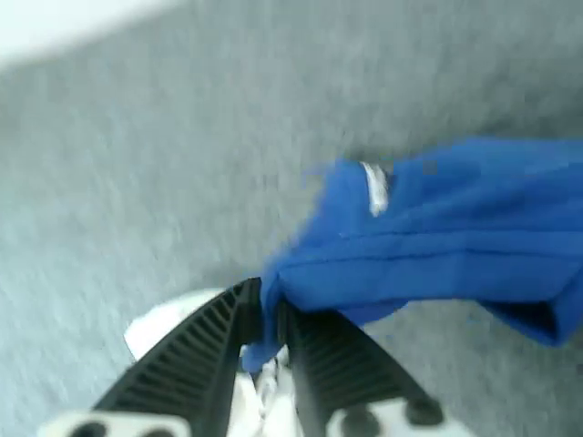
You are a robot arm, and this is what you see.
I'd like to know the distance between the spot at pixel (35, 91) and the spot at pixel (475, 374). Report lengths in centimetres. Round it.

52 cm

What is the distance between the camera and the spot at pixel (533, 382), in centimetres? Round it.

27 cm

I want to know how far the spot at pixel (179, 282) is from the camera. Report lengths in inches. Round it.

14 in

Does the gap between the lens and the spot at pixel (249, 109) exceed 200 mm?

Yes

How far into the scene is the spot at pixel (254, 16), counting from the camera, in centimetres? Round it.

39 cm

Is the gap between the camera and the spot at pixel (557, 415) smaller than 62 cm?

Yes

